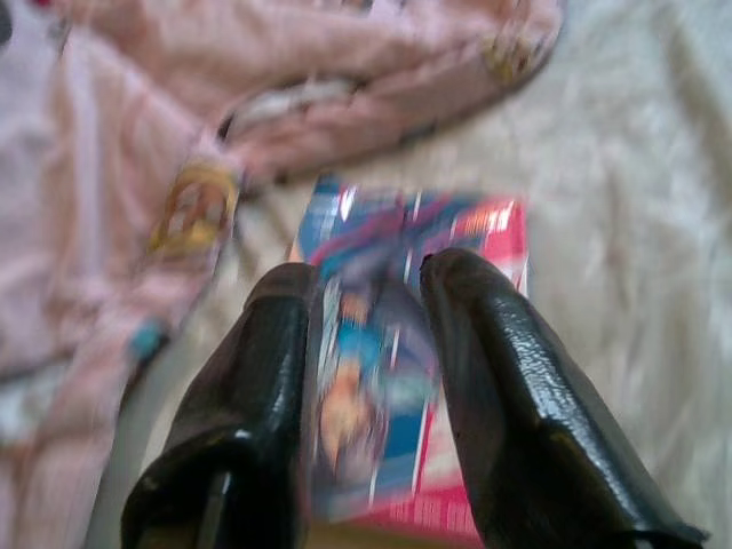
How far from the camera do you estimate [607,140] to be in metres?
0.356

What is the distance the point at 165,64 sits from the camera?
0.372 meters

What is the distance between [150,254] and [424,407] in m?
0.193

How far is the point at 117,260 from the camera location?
0.287 meters

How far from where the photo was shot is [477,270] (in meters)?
0.082

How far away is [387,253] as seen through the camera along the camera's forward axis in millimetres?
287

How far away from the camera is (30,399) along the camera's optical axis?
0.240m

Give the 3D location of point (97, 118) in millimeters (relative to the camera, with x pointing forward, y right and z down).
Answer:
(317, -183, -105)

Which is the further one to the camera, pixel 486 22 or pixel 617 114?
pixel 486 22

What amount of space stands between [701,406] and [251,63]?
0.376m

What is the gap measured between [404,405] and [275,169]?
20.0 cm

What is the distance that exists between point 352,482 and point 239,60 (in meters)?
0.326

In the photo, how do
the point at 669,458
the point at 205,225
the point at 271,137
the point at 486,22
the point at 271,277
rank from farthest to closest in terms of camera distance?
the point at 486,22 > the point at 271,137 > the point at 205,225 > the point at 669,458 > the point at 271,277

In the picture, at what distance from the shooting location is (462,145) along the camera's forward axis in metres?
0.362

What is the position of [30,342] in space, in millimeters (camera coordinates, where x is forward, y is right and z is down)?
(254, -184, 41)

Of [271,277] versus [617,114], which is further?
[617,114]

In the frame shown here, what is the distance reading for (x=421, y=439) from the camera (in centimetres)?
21.4

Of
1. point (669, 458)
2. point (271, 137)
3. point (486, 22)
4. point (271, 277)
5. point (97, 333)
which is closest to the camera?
point (271, 277)

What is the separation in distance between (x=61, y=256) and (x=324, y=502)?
215 millimetres

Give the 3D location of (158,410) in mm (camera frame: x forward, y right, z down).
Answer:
(240, -107, 74)

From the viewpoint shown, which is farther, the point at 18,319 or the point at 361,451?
the point at 18,319

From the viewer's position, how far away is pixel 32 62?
12.44 inches

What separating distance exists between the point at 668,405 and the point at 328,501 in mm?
169
